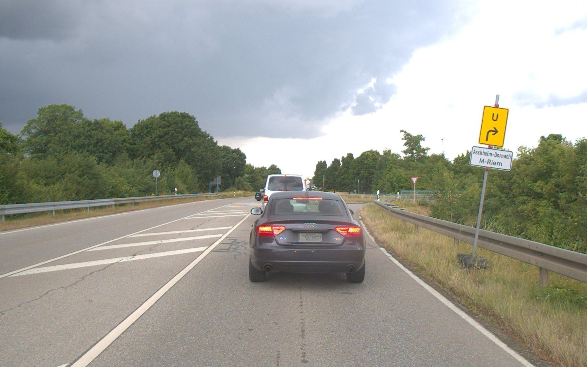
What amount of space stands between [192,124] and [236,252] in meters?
67.0

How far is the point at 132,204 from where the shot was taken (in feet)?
110

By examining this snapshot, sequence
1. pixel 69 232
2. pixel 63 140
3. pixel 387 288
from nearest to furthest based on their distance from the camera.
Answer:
pixel 387 288 < pixel 69 232 < pixel 63 140

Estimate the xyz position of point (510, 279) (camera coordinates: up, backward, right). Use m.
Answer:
(-1.28, -7.35, 3.04)

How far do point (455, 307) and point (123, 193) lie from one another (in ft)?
106

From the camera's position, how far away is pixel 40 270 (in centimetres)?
917

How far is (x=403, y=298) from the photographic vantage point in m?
7.15

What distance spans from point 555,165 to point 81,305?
92.5ft

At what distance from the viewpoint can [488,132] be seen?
8.75m

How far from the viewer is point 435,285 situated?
8.10 meters

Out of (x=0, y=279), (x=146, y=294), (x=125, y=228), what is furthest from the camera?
(x=125, y=228)

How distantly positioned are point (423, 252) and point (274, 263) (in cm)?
417

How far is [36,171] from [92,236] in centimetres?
1533

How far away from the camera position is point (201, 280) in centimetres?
847

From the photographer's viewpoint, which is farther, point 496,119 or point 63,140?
point 63,140

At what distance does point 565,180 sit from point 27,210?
24346 mm

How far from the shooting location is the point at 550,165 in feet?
96.7

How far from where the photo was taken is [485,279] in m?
7.54

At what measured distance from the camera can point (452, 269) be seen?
832 cm

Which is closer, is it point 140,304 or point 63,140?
point 140,304

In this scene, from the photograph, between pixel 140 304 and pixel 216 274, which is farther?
pixel 216 274

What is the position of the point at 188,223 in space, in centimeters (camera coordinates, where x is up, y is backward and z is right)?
(-150, -2084, -416)

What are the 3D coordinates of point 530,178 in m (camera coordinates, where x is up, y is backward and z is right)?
(0.24, -30.12, 13.64)
